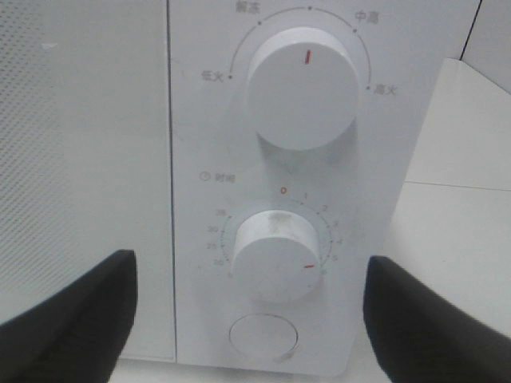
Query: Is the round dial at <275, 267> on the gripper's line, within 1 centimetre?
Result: no
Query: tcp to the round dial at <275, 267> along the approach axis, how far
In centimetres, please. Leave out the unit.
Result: 3.6
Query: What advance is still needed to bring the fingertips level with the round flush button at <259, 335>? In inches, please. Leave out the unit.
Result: 2.4
